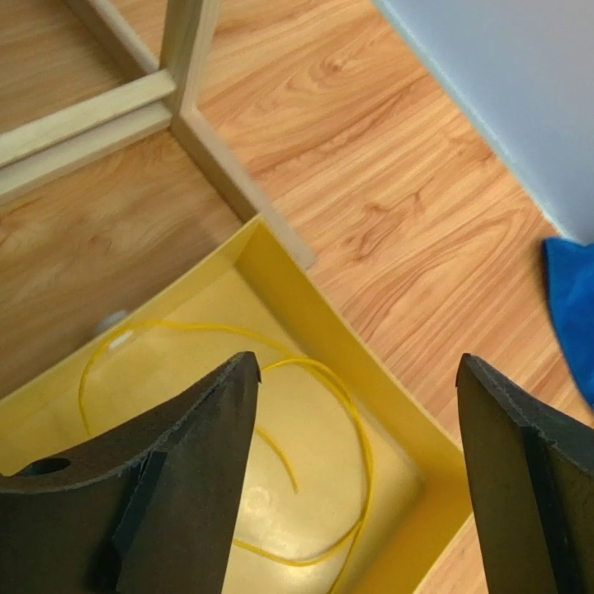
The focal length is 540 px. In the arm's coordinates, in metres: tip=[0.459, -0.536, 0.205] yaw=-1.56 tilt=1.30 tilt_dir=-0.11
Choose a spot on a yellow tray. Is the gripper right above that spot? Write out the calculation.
Yellow tray: pixel (247, 289)
Spot straight below the gripper: (234, 448)
Offset right in the image ≈ -0.002 m
Offset up in the image ≈ 0.096 m
Image right, in the arm's axes = (cos(yaw), sin(yaw)) = (cos(-1.56), sin(-1.56)) = (0.011, -1.000)
Image up, in the arm's axes = (-sin(yaw), cos(yaw)) = (1.000, 0.011)
Move = offset right * image right + offset up * image up = -0.002 * (0.011, -1.000) + 0.096 * (1.000, 0.011) = (0.096, 0.003) m
Goal = tip + move = (0.459, -0.536) + (0.096, 0.003) = (0.555, -0.533) m
Distance to move = sqrt(0.096^2 + 0.003^2) = 0.096 m
Lined up (within 0.02 m)? 0.096 >= 0.02, so no
